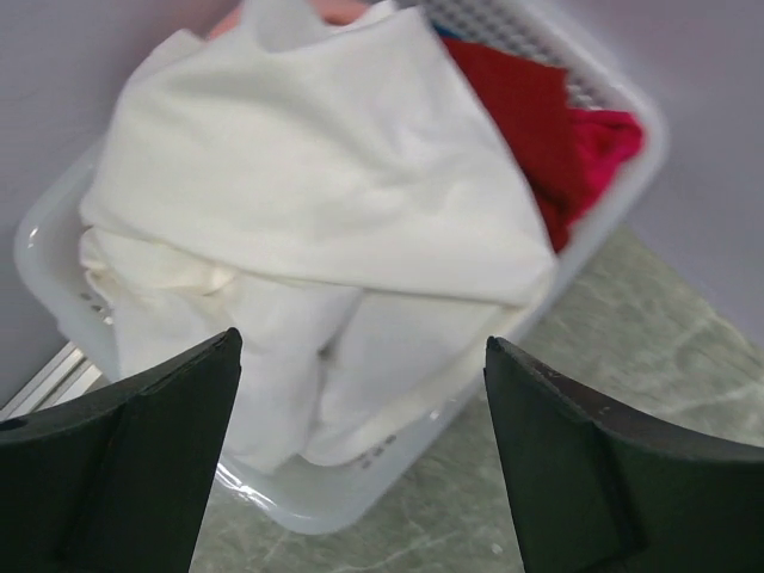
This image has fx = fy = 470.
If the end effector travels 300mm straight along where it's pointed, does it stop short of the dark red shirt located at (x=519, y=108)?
No

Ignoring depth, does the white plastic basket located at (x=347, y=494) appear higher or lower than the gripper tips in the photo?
Lower

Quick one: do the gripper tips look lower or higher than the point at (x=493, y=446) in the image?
Higher

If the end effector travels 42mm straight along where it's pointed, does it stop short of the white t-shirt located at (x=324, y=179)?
Yes

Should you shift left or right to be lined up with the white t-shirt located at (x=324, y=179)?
Left

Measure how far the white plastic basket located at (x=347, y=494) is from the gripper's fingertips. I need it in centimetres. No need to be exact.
15cm

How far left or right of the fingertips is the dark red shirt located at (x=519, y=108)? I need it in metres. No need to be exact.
Right: 0.09m

